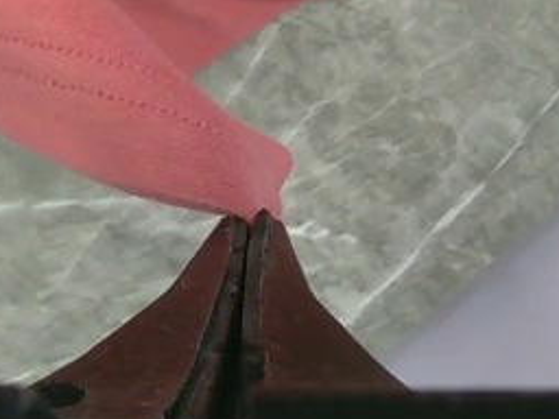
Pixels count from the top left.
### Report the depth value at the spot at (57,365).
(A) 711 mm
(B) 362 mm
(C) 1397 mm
(B) 362 mm

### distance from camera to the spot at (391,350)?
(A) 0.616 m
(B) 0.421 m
(B) 0.421 m

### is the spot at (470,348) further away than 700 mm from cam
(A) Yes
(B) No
(B) No

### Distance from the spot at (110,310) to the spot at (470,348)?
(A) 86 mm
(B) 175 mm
(B) 175 mm

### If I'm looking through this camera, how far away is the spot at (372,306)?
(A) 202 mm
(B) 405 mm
(B) 405 mm

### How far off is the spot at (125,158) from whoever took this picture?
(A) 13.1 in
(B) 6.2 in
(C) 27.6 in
(B) 6.2 in

